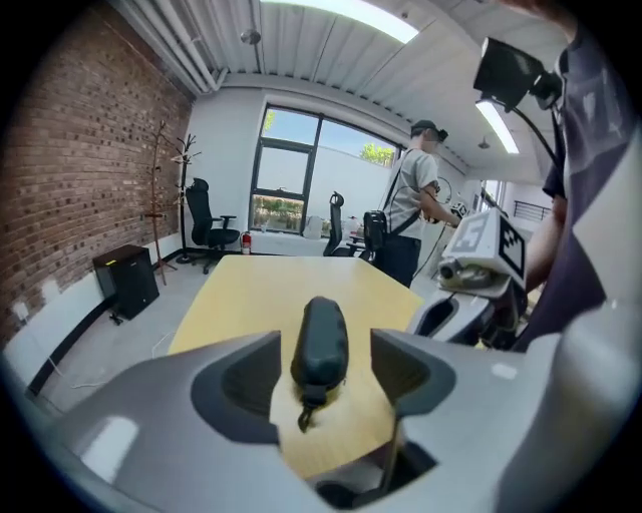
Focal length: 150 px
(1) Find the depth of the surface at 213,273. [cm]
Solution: 36.9 centimetres
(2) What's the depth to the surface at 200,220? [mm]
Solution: 1488 millimetres
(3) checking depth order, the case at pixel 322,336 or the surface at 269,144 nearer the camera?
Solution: The case at pixel 322,336
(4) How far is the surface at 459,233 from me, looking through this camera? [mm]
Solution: 160 millimetres
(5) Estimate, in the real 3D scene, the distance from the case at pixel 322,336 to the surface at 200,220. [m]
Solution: 2.040 metres
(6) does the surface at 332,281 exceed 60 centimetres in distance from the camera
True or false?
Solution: False
